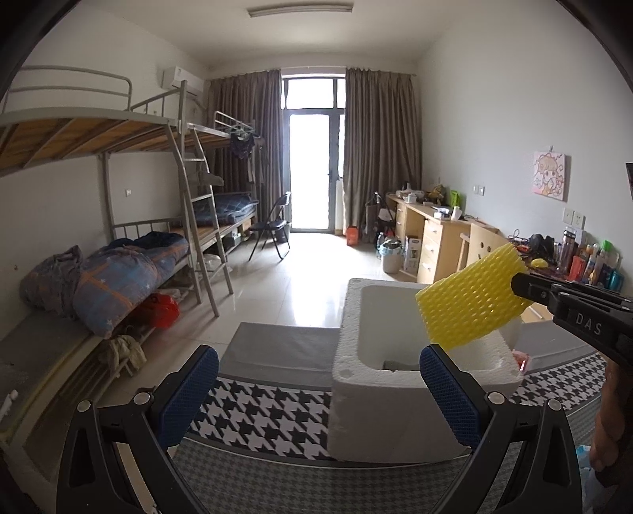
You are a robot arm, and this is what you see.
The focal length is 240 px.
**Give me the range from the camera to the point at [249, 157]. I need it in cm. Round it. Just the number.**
289

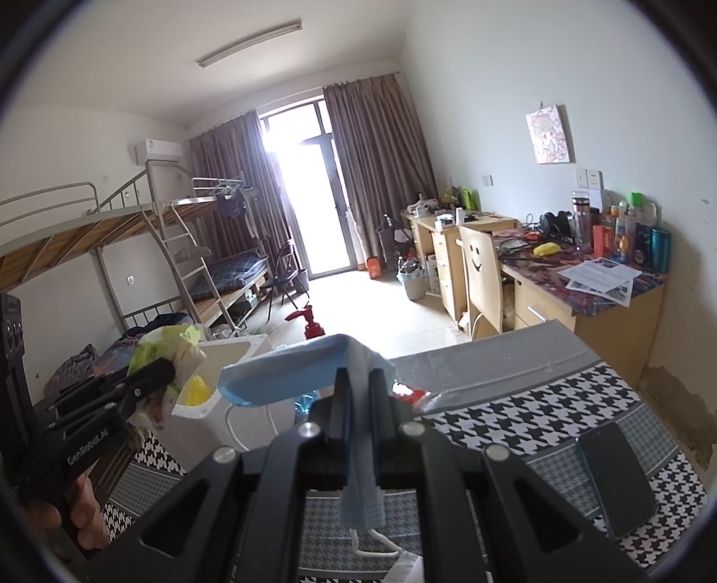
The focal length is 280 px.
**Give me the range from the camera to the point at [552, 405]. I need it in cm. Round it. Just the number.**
31

